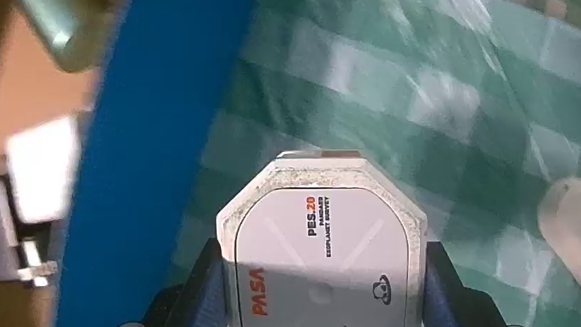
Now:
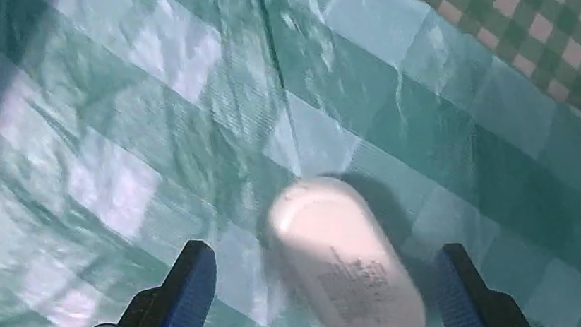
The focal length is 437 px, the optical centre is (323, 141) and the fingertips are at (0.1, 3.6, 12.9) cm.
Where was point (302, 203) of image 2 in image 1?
[566, 198]
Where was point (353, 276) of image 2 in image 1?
out of view
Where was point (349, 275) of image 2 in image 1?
out of view
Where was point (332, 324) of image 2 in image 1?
out of view
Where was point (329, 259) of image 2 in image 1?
out of view
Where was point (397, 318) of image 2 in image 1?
out of view
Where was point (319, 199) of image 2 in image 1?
[576, 192]
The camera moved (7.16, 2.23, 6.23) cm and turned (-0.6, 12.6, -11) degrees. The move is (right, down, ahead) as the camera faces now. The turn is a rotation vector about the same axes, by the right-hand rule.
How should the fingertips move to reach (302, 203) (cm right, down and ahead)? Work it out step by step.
Same point in image 1: (566, 198)
Lens distortion: too large to triangulate
Depth by eye ≈ 13.6 cm
Right of the camera = (x - centre x) * depth / focal length = (302 - 323) * 13.6 / 437 = -0.7 cm
Down from the camera = (y - centre y) * depth / focal length = (203 - 141) * 13.6 / 437 = 1.9 cm
Offset = (right, down, depth) - fingertips = (-0.7, 1.9, 13.6) - (0.1, 3.6, 12.9) = (-0.8, -1.7, 0.7) cm
Would the fingertips close on that exact spot? maybe
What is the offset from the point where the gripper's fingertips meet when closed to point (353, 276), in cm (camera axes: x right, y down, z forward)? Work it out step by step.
Same point in image 1: out of view, so can't triangulate
Depth by eye ≈ 13.5 cm
Right of the camera = (x - centre x) * depth / focal length = (353 - 323) * 13.5 / 437 = 0.9 cm
Down from the camera = (y - centre y) * depth / focal length = (276 - 141) * 13.5 / 437 = 4.2 cm
Offset = (right, down, depth) - fingertips = (0.9, 4.2, 13.5) - (0.1, 3.6, 12.9) = (0.8, 0.6, 0.6) cm
Would the fingertips close on that exact spot? yes
